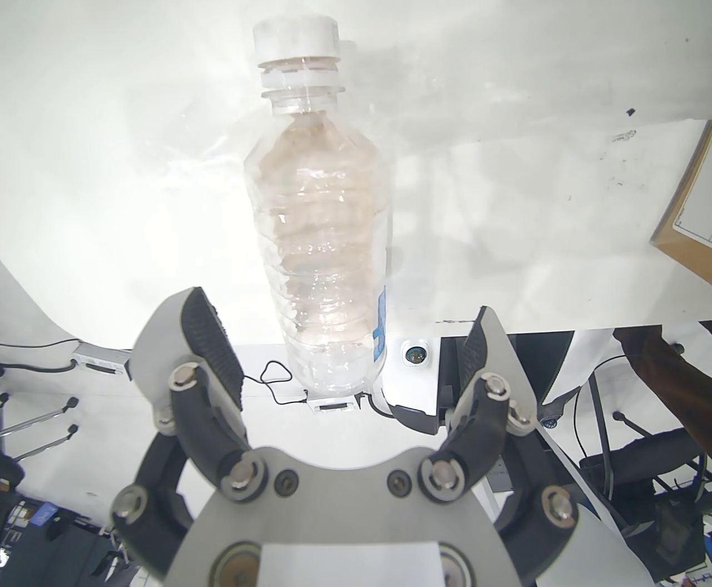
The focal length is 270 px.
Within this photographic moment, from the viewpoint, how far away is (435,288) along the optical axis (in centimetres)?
18.5

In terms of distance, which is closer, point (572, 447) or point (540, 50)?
point (540, 50)

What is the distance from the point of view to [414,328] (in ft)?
0.666

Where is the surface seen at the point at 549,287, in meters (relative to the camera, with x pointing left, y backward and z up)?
(-0.145, -0.185, 0.007)

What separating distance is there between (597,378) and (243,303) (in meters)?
1.729

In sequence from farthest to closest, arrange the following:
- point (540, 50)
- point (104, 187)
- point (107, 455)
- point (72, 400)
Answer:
1. point (107, 455)
2. point (72, 400)
3. point (104, 187)
4. point (540, 50)

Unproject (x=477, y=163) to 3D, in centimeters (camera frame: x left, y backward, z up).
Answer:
(-6.9, -13.7, 7.0)

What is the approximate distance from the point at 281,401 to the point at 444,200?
1364 millimetres

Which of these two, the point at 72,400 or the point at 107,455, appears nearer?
the point at 72,400

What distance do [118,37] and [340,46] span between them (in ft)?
0.325

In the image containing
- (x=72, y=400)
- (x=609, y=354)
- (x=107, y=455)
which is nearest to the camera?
(x=609, y=354)

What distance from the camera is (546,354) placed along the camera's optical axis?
669 millimetres

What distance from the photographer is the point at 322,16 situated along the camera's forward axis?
3.96 inches

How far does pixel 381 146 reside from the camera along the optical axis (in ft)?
0.436

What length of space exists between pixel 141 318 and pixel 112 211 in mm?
87

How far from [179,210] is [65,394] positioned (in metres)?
2.037

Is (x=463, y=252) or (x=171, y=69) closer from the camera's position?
(x=171, y=69)

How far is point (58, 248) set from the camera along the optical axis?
0.164 metres

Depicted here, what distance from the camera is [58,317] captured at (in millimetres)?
201

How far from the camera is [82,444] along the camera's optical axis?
164.7 centimetres

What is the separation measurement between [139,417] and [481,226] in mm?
1937

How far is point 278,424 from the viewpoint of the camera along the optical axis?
1.426 m

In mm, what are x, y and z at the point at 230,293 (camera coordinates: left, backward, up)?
(82, -187, 2)
